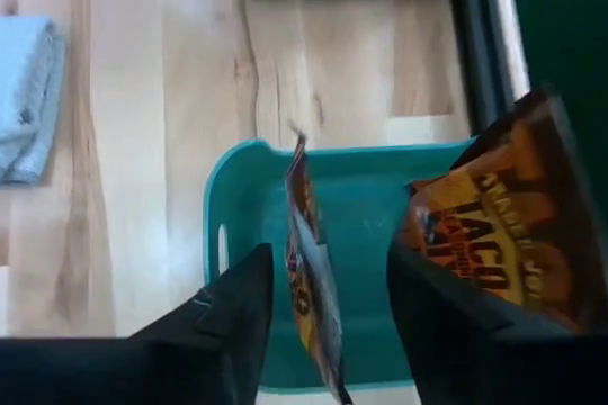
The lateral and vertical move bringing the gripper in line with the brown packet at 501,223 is 55 millimetres to the right and 6 millimetres up.
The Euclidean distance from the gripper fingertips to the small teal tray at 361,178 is 109 millimetres.
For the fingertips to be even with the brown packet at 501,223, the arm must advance 15 millimetres.
